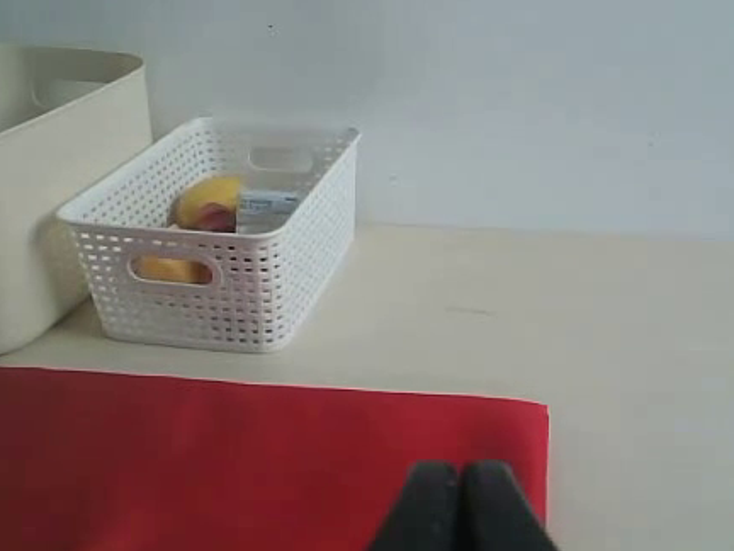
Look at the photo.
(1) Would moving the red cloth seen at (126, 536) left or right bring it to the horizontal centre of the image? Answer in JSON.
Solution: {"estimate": "right"}
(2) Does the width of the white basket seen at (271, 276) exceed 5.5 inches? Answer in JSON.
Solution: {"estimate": true}
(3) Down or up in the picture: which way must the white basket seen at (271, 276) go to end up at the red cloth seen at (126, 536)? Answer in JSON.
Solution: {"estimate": "down"}
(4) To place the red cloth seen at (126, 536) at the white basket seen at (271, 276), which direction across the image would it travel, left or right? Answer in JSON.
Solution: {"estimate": "right"}
